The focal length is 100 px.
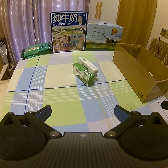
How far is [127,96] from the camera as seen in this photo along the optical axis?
39.5 cm

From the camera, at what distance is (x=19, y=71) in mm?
447

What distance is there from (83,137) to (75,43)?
62.4cm

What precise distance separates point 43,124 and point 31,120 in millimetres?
15

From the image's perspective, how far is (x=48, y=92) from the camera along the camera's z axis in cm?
37.7

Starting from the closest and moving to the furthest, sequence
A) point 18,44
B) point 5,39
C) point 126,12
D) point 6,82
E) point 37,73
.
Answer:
1. point 37,73
2. point 126,12
3. point 6,82
4. point 5,39
5. point 18,44

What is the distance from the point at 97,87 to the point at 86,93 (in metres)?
0.07

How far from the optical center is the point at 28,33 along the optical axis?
45.91 inches

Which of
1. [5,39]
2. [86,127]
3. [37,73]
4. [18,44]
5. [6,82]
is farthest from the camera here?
[18,44]

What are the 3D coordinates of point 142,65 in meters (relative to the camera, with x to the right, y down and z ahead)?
(0.403, -0.129, 0.566)

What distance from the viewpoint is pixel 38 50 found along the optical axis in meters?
0.55

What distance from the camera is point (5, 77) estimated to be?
0.99 meters

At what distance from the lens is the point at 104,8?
0.76 metres

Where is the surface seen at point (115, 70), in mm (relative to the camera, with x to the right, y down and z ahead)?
(176, -76, 520)

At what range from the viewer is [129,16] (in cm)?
63.2

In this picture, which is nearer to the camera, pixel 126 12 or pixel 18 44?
pixel 126 12

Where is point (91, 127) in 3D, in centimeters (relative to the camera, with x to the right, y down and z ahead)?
(2.5, 14.0, 28.8)

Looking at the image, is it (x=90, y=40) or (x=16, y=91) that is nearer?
(x=16, y=91)

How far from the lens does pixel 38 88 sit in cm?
38.3

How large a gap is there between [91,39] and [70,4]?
39.32 inches

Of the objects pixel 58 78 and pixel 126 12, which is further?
pixel 126 12

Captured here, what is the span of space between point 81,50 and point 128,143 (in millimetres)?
659

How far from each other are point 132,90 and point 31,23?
1.50m
